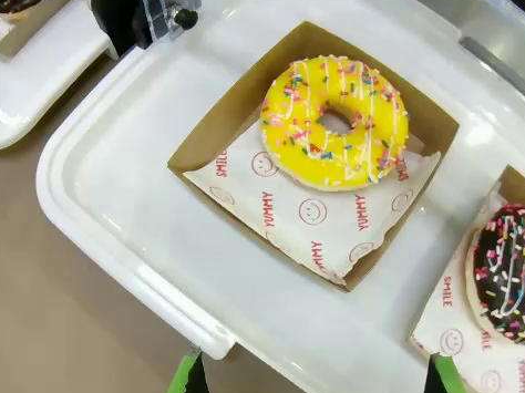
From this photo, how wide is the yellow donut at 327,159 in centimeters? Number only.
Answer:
8.9
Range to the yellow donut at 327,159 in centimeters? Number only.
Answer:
23.0
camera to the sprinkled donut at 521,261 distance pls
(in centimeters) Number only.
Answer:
22.4
